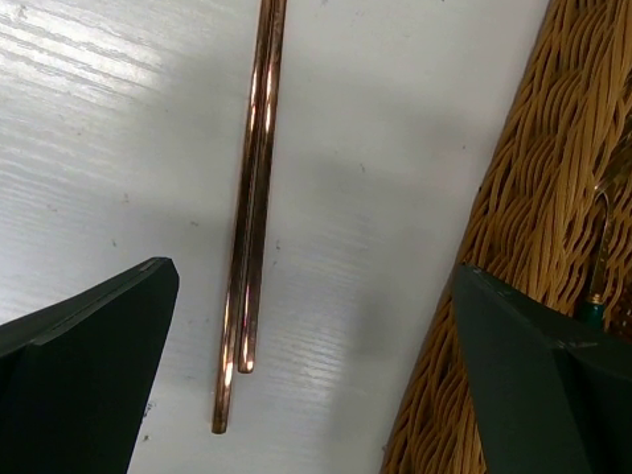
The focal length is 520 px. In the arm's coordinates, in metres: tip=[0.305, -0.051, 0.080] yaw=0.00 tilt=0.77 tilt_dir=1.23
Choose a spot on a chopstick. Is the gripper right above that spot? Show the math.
Chopstick: pixel (253, 197)
Where the gripper would land: (265, 229)
Gap right in the picture ~ -0.005 m
Gap up in the picture ~ 0.013 m
Picture right, in the arm's axes = (cos(yaw), sin(yaw)) = (cos(0.00), sin(0.00)) = (1.000, 0.000)
Picture up, in the arm's axes = (-sin(yaw), cos(yaw)) = (0.000, 1.000)
Move = gap right * picture right + gap up * picture up = -0.005 * (1.000, 0.000) + 0.013 * (0.000, 1.000) = (-0.005, 0.013) m
Goal = tip + move = (0.305, -0.051) + (-0.005, 0.013) = (0.300, -0.038) m
Length of the move = sqrt((-0.005)**2 + 0.013**2) = 0.014 m
Lined up (within 0.02 m)? 0.014 < 0.02, so yes
